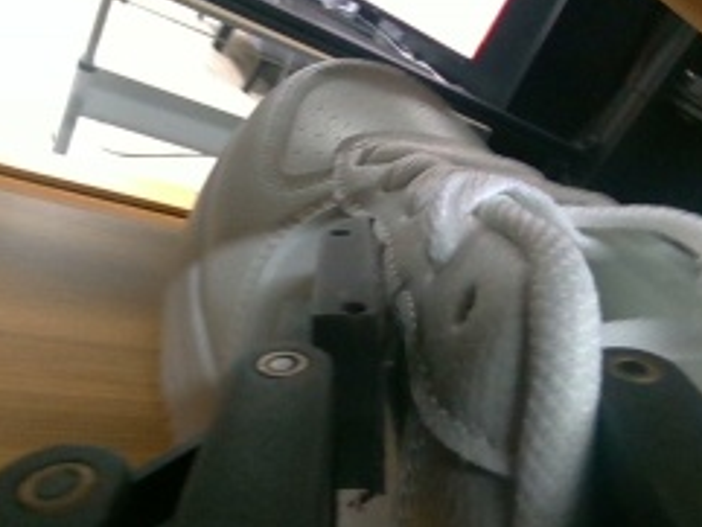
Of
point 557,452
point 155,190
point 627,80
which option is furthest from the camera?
point 627,80

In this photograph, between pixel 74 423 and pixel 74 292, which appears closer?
pixel 74 423

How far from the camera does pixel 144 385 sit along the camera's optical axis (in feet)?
0.597

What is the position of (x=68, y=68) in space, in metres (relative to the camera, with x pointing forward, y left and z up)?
(1.619, 0.701, 0.485)

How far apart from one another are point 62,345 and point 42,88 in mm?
1783

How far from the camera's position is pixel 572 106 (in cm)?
143.9

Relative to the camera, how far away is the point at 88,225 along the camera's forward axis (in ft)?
0.762

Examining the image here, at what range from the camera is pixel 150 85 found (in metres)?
1.702

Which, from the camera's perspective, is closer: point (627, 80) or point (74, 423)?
point (74, 423)

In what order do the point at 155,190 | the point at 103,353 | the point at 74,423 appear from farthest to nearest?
the point at 155,190 → the point at 103,353 → the point at 74,423

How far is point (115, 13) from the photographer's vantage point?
1.550 metres

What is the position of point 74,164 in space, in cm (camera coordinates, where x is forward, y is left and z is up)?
(25.8, 11.0, 3.9)

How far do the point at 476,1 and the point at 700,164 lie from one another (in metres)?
0.638

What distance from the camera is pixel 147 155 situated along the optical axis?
7.234 ft

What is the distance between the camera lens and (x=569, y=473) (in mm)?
71

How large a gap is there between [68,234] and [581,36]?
4.648 feet

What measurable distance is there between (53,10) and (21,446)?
1.767 m

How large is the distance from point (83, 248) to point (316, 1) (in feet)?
4.526

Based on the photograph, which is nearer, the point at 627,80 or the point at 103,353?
the point at 103,353

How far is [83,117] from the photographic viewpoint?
1661 mm

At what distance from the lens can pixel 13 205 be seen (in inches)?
8.73

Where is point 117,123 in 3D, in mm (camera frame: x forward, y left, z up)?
(1711, 613, 368)

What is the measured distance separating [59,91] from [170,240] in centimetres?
161.7
